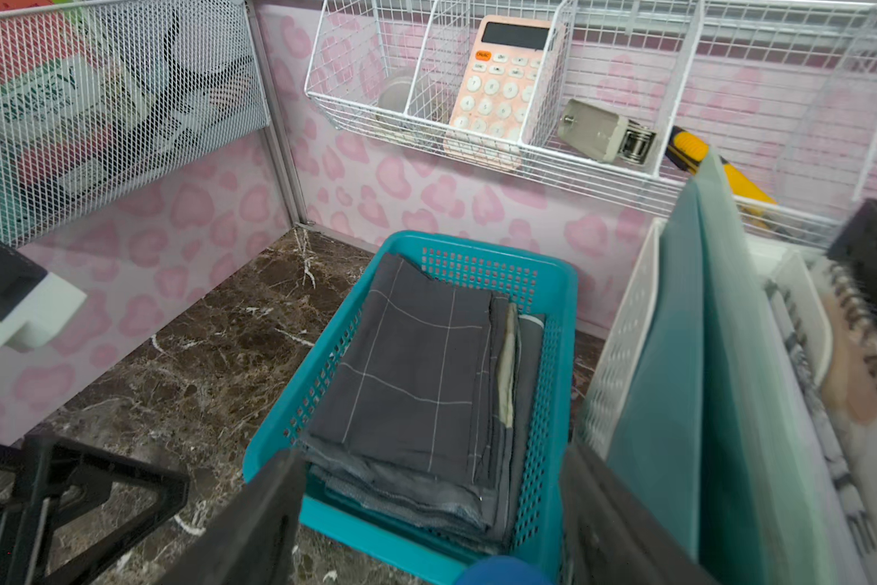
[request] Test item: indicate whether the folded dark grey pillowcase at (413,382) is located left or right of the gripper.
A. left B. right
[reply] A. left
[request] How far forward of the tool tip is the folded dark grey pillowcase at (413,382), along the tool axis?
A. 16in B. 10in C. 25in
[reply] B. 10in
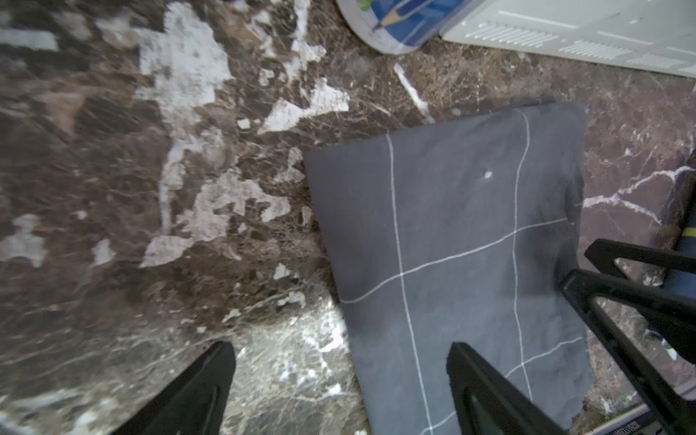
[request] Test item: indicate whether the pillowcase at (452,245) is located left or right of the gripper.
A. left B. right
[reply] B. right
[request] How far forward of the tool tip is the pillowcase at (452,245), along the tool axis?
A. 3in B. 5in C. 2in
[reply] C. 2in
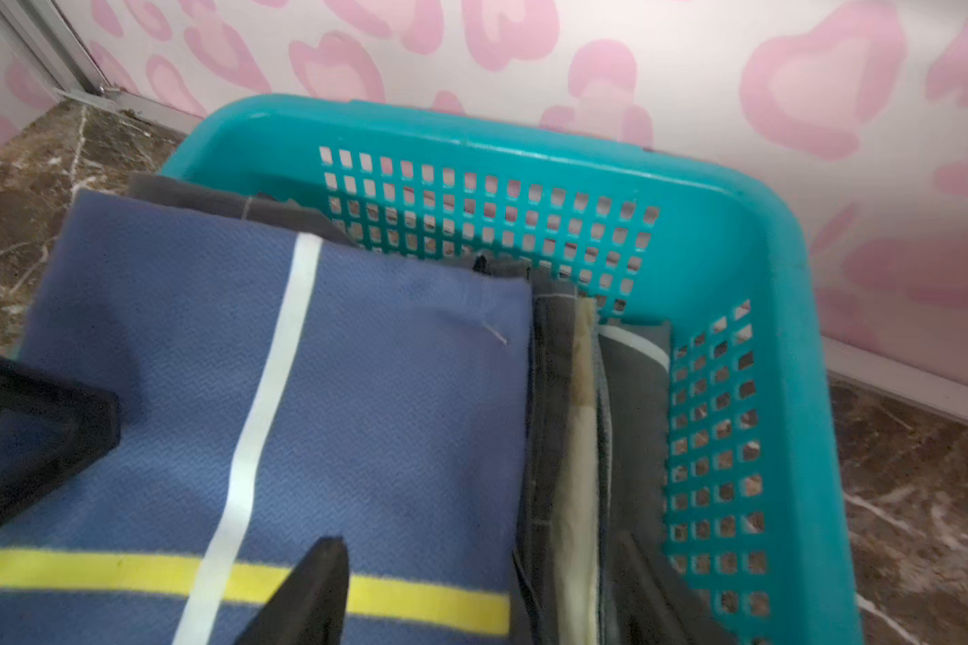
[request] Test item: indicate whether the basket at (768,230) is located left or right of the gripper.
A. left B. right
[reply] B. right
[request] How far forward of the tool tip is the basket at (768,230), along the tool axis?
A. 2in B. 4in
[reply] B. 4in
